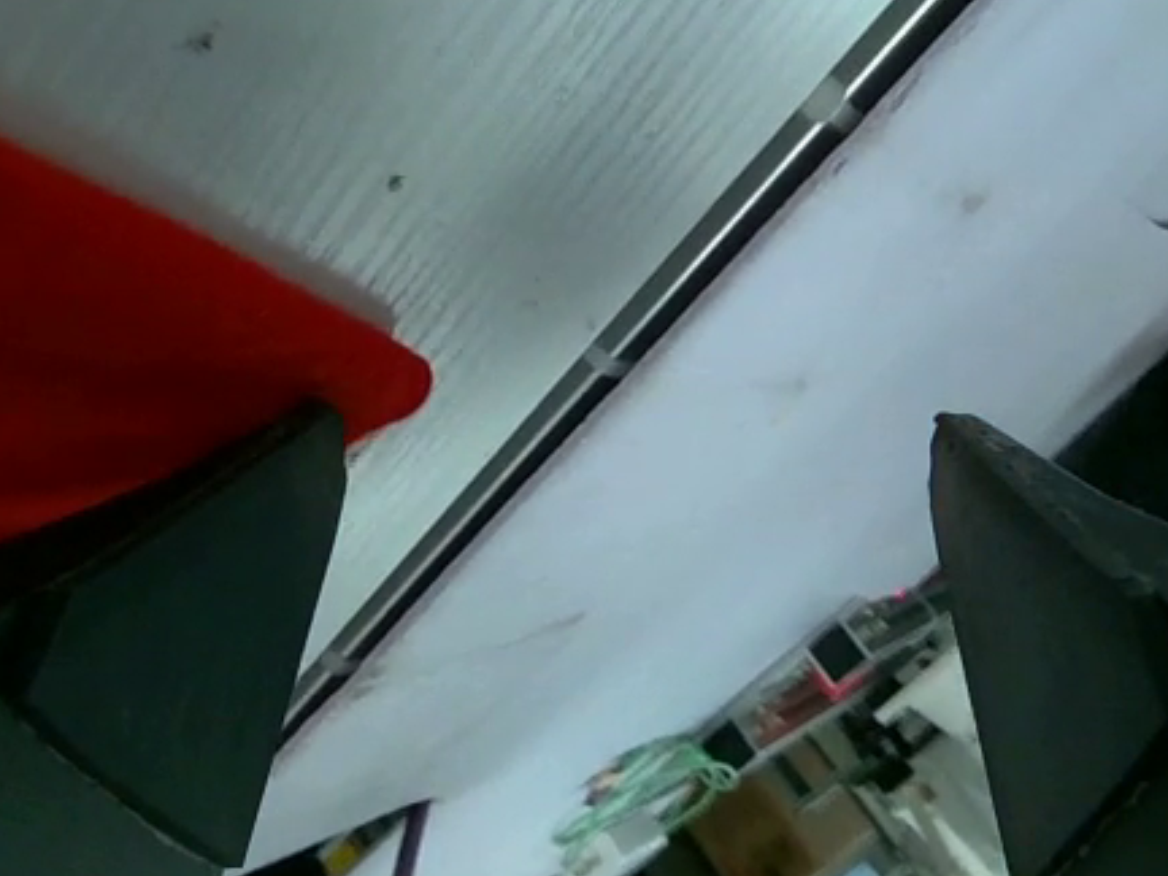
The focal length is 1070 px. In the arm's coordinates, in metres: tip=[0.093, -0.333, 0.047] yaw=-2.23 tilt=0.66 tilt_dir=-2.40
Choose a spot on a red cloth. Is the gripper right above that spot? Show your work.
Red cloth: at (14, 336)
Going straight down, the gripper lands at: (501, 276)
Gap right in the picture ≈ -0.055 m
Gap up in the picture ≈ 0.041 m, after correcting for the viewing angle (in raw pixels, the point is below the landing spot)
Picture right, in the arm's axes = (cos(yaw), sin(yaw)) = (cos(-2.23), sin(-2.23)) = (-0.612, -0.790)
Picture up, in the arm's axes = (-sin(yaw), cos(yaw)) = (0.790, -0.612)
Move = gap right × picture right + gap up × picture up = -0.055 × (-0.612, -0.790) + 0.041 × (0.790, -0.612) = (0.066, 0.018) m
Goal = tip + move = (0.093, -0.333) + (0.066, 0.018) = (0.159, -0.315) m
Length of the move = √(0.066² + 0.018²) = 0.068 m
Lined up (within 0.02 m)? 0.068 ≥ 0.02, so no
